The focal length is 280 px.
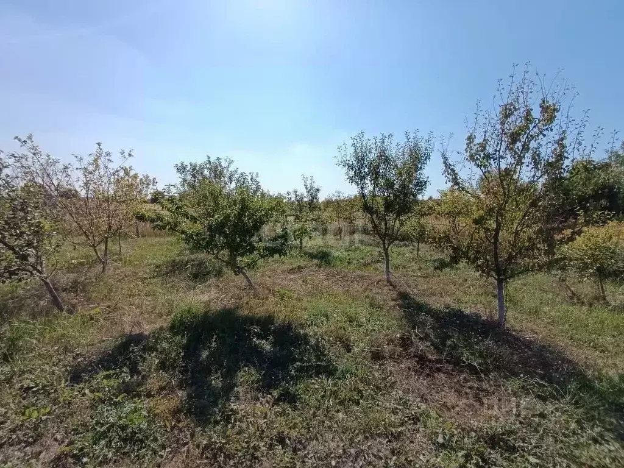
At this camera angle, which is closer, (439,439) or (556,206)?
(439,439)

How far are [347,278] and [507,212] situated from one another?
4.18 meters

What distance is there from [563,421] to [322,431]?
2575 mm

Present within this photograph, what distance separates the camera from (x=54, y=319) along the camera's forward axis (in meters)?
5.11

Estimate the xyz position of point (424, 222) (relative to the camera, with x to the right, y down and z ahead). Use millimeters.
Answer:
(3092, -310, 7836)

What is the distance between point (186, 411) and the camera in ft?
10.8

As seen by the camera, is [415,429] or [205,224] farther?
[205,224]

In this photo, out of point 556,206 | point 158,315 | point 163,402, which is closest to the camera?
point 163,402

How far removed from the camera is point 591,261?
22.0ft

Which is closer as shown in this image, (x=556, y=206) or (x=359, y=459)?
(x=359, y=459)

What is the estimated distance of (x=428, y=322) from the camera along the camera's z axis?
5.38m

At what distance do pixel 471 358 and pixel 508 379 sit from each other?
476mm

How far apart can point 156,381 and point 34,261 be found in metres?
3.65

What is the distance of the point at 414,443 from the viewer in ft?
9.45

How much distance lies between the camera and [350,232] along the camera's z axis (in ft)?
48.8

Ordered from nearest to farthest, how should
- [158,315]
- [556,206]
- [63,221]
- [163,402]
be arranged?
[163,402], [556,206], [158,315], [63,221]

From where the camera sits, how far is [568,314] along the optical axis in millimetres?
5852

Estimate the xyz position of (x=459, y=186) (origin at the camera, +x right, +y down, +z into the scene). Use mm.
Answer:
(2715, -879, 5234)

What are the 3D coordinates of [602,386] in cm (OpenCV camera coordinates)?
(373, 196, 365)

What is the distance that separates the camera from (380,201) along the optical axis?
7363 millimetres

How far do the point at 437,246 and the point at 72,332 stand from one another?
265 inches

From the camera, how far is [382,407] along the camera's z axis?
10.9 ft

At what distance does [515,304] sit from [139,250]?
12.2m
